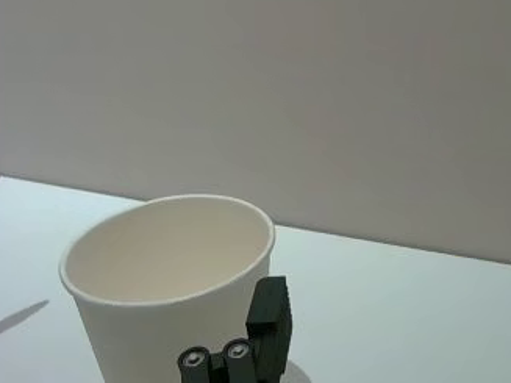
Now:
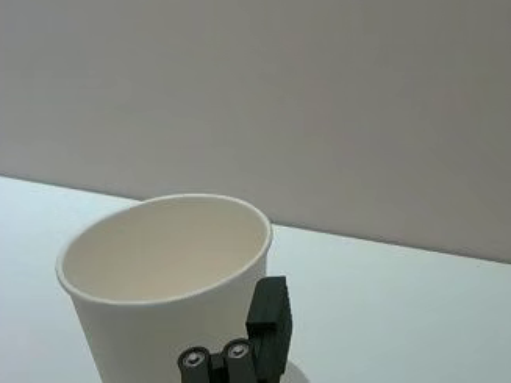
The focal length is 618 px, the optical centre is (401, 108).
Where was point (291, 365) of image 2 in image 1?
[292, 365]
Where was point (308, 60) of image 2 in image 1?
[310, 61]
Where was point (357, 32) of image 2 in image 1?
[359, 33]
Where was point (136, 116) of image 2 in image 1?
[139, 116]
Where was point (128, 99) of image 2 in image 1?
[131, 99]
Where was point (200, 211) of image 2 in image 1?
[203, 212]
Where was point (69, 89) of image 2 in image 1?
[72, 90]
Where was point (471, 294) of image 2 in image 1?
[472, 295]
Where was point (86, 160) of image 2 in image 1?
[89, 160]
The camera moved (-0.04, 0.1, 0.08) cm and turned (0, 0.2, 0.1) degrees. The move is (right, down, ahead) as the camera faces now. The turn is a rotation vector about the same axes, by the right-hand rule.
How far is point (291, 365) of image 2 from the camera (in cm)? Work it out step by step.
In image 1: (292, 365)
Lens distortion: small
Corrected for the turn = (292, 365) rotated by (0, -0.2, -0.1) degrees = (290, 365)
Parallax in x = 290 - 291 = -1 px, too small to triangulate
Depth by eye ≈ 35.7 cm
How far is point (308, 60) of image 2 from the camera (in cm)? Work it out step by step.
In image 1: (310, 61)
Lens distortion: small
Corrected for the turn = (310, 61) rotated by (0, -0.2, -0.1) degrees = (308, 61)
Parallax in y = 61 - 60 = 1 px, too small to triangulate
Depth by eye ≈ 44.0 cm
